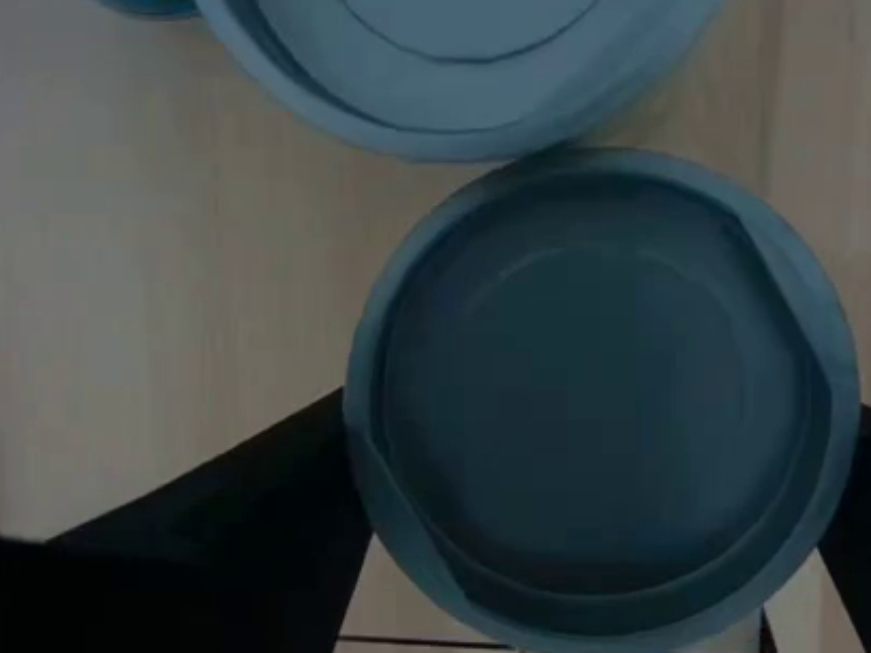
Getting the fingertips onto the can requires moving 2 millimetres to the left, 9 millimetres up and 11 millimetres back.
